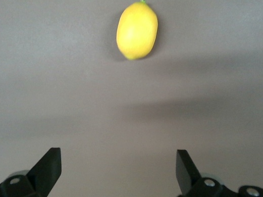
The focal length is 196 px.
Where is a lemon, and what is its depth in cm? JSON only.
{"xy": [137, 31], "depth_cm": 27.3}
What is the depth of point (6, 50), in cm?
34.7
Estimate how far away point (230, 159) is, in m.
0.38
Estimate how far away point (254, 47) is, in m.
0.34
